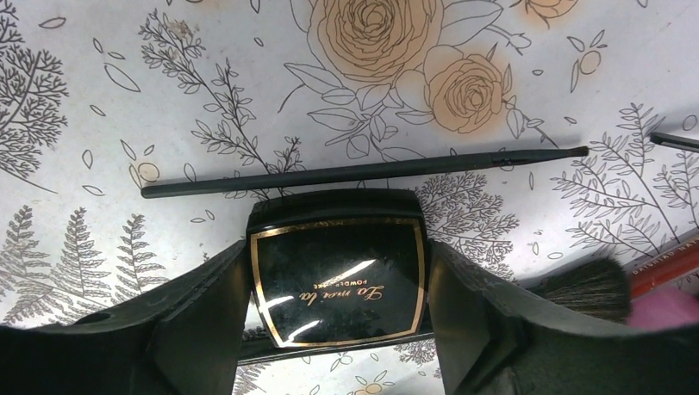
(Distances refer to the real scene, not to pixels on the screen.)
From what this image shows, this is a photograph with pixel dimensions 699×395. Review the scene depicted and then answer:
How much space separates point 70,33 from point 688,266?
258 mm

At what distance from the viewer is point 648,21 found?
12.3cm

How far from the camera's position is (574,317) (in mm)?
71

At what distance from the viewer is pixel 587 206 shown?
15.9 centimetres

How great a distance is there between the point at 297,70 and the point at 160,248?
0.088 meters

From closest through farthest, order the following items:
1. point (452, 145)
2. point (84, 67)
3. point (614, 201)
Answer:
point (84, 67)
point (452, 145)
point (614, 201)

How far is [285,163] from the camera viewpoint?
0.439 ft

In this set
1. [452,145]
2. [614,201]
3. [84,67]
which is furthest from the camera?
[614,201]

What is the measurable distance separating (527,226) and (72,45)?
17.7 cm

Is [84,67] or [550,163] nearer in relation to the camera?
[84,67]

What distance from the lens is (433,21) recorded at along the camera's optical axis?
116mm

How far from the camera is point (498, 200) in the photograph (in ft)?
0.499

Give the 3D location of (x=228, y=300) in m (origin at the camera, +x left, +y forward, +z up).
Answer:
(0.034, 0.105, -0.029)

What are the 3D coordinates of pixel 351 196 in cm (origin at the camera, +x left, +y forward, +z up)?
(-0.1, 13.6, 0.0)

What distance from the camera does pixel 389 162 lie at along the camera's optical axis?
13.6 centimetres

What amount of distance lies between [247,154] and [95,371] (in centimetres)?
8.8

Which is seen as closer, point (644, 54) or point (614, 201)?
point (644, 54)

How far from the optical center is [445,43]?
11.9cm

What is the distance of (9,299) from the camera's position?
0.150 m

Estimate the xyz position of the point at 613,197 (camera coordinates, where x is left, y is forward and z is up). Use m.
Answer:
(-0.113, 0.158, 0.000)

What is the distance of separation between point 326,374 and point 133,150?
5.69 inches

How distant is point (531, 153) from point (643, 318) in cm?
10.5
